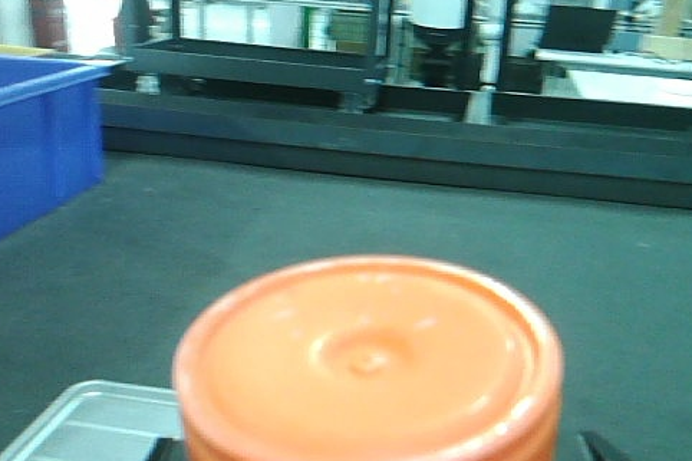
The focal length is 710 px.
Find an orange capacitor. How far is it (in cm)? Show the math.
Location: (368, 427)
Opposite edges: (188, 455), (552, 455)
Span in the image = 552 - 188 = 364 px
Physical span ≈ 4.2 cm
Depth = focal length · physical span / span in the image = 710 · 4.2 / 364 = 8.2 cm
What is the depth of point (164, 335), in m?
0.69
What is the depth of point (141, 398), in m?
0.58
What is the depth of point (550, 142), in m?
1.16
